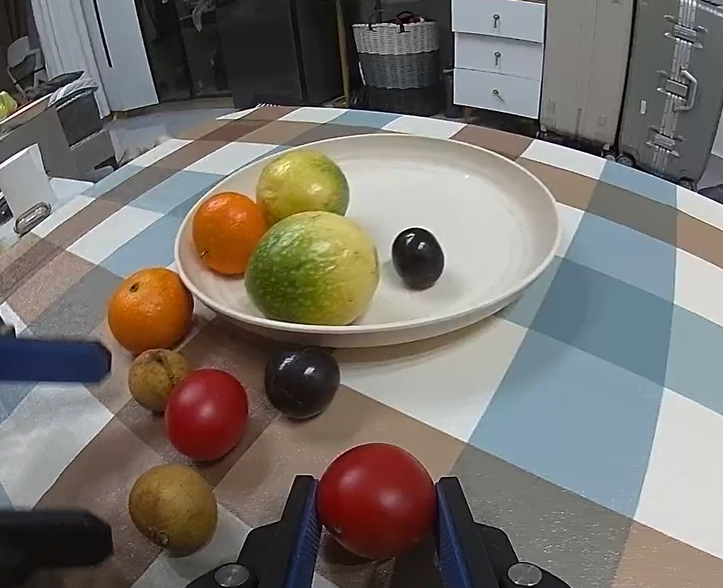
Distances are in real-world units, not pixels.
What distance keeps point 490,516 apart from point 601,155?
1641 mm

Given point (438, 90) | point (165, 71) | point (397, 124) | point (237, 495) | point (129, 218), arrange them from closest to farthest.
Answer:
point (237, 495)
point (129, 218)
point (397, 124)
point (438, 90)
point (165, 71)

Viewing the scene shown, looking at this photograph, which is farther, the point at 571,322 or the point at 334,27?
the point at 334,27

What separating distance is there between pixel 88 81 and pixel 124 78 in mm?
1576

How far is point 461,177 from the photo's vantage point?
0.903ft

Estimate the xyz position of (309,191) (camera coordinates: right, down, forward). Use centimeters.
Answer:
(-2.4, -4.9, 20.7)

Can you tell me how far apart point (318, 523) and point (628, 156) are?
1.668 meters

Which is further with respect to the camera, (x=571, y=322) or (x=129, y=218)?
(x=129, y=218)

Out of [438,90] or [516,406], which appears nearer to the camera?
[516,406]

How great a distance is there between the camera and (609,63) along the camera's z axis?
1196 millimetres

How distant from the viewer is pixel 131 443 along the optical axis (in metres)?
0.153

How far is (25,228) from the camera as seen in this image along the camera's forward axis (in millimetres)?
562

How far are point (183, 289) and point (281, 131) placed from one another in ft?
0.928

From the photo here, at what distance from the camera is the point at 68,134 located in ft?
4.614

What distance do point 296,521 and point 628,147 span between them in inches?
65.73

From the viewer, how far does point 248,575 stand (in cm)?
7.0

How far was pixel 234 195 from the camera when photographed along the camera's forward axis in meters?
0.209

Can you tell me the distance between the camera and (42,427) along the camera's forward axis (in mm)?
163

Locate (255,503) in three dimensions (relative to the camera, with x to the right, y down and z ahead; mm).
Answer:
(-36, 67, 131)

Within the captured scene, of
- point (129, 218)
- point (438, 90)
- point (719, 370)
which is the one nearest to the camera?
point (719, 370)

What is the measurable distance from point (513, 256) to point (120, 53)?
3.423 meters

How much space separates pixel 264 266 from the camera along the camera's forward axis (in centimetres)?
16.0

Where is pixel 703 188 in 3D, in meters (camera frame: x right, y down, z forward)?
(1.191, -0.450, 1.209)
